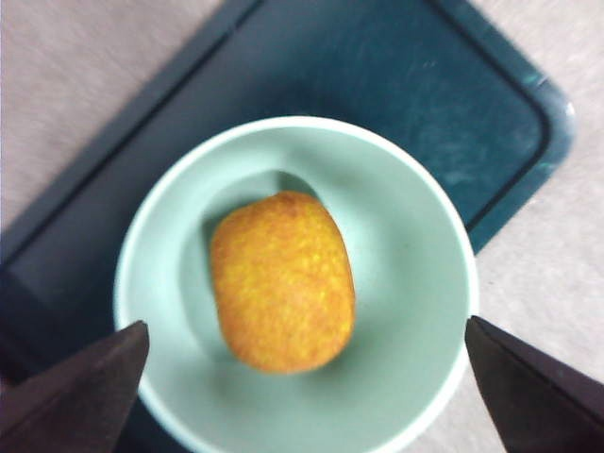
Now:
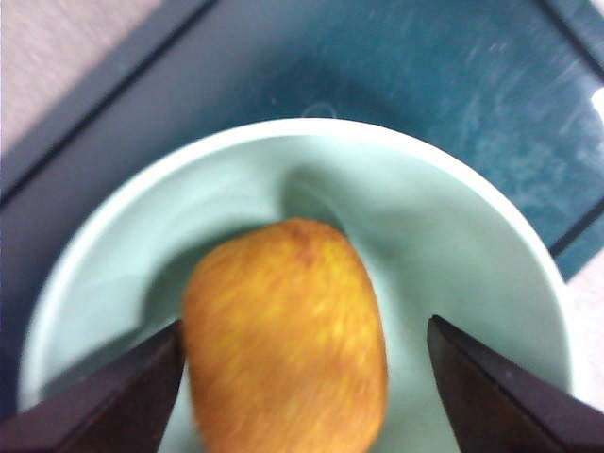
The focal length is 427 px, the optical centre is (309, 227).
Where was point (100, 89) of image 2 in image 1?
[141, 110]
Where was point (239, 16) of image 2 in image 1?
[239, 53]
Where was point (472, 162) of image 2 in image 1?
[416, 150]
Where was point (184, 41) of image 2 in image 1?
[200, 73]
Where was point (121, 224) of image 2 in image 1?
[168, 192]
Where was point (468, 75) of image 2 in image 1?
[409, 86]
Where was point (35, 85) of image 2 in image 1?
[93, 110]
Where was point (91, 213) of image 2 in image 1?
[137, 200]
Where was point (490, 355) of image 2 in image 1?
on the gripper
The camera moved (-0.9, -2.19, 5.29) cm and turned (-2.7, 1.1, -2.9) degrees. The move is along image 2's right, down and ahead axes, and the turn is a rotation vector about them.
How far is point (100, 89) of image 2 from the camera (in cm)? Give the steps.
In image 1: (141, 110)
Lens distortion: small
Without the rotation = (141, 110) rotated by (2.7, -1.1, 2.9) degrees = (136, 78)
Parallax in x = 136 - 100 = 36 px
Pixels from centre = 136 - 309 = -173 px
Depth = (focal length · move right - pixels from centre · move ahead) / parallax = (427 · (-0.9) - (-173) · 5.29) / 36 = (-384.3 - (-915.17)) / 36 = 530.87 / 36 = 14.7 cm
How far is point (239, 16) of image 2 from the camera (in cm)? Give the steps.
In image 1: (239, 53)
Lens distortion: small
Without the rotation = (239, 53) rotated by (2.7, -1.1, 2.9) degrees = (239, 25)
Parallax in y = 25 - 16 = 9 px, too small to triangulate
Estimated depth ≈ 15.1 cm
